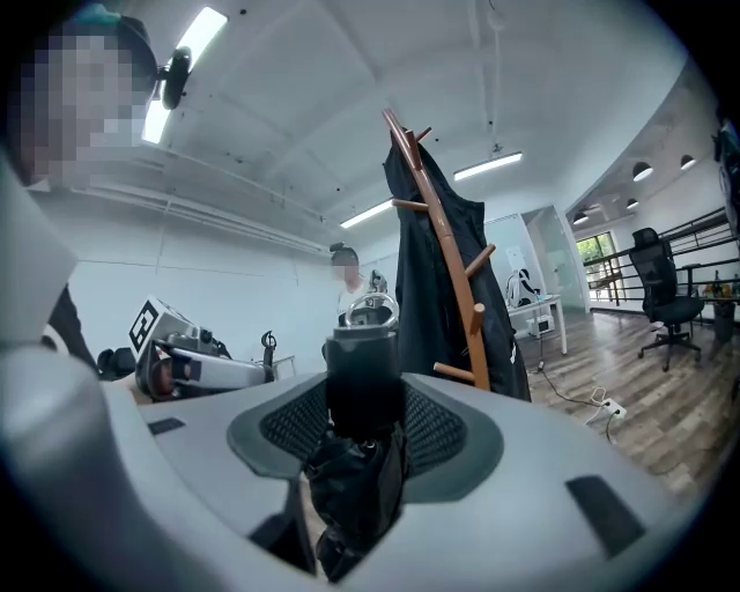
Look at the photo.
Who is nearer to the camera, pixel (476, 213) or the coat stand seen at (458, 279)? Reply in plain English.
The coat stand seen at (458, 279) is nearer.
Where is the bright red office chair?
The office chair on the right is black, not red.
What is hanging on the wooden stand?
dark clothing
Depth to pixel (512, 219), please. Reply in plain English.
9.4ft or so.
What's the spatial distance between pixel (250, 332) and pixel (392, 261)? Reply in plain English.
It comes to 10.6ft.
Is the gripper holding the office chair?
no, it isn't touching it
